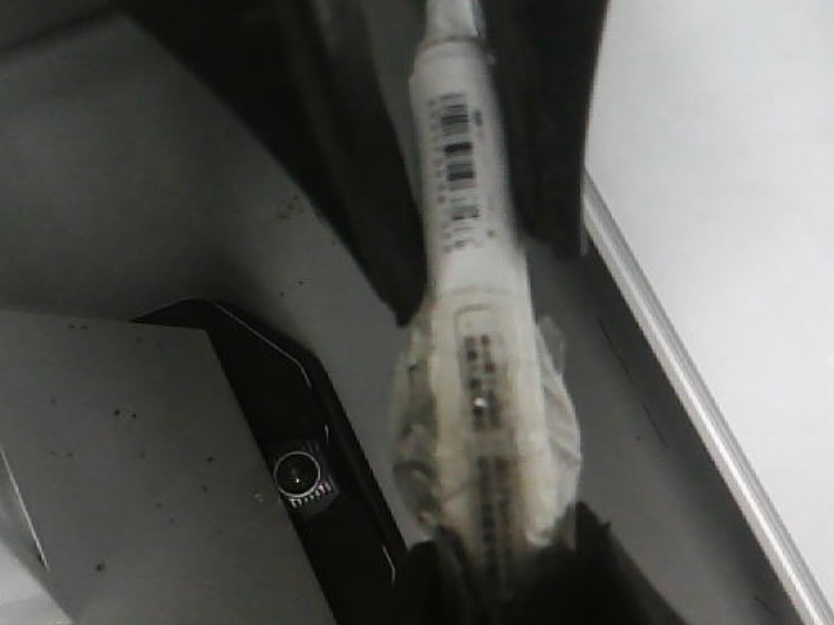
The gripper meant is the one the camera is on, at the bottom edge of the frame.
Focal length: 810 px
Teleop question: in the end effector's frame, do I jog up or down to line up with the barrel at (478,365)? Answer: Up.
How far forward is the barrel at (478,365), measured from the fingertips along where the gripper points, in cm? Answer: About 1.0 cm.
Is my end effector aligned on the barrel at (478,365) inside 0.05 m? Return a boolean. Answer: True
